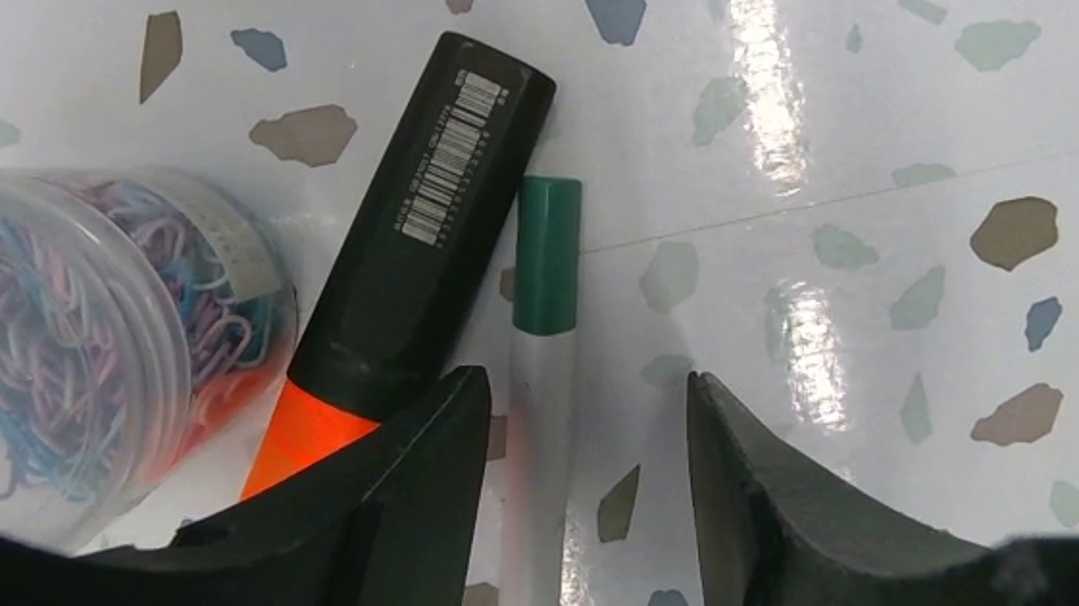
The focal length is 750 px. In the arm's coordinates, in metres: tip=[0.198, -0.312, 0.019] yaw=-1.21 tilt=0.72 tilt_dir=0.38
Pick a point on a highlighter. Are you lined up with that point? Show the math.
Highlighter: pixel (387, 322)
Spot straight below the gripper: (589, 371)
Gap right in the image ≈ -0.037 m
Gap up in the image ≈ 0.014 m
Image right, in the arm's axes = (cos(yaw), sin(yaw)) = (cos(-1.21), sin(-1.21)) = (0.353, -0.936)
Image up, in the arm's axes = (-sin(yaw), cos(yaw)) = (0.936, 0.353)
Move = gap right · image right + gap up · image up = -0.037 · (0.353, -0.936) + 0.014 · (0.936, 0.353) = (0.000, 0.040) m
Target = tip + move = (0.198, -0.312) + (0.000, 0.040) = (0.198, -0.272) m
Distance to move = √(0.000² + 0.040²) = 0.040 m
Lined up (within 0.02 m)? 0.040 ≥ 0.02, so no
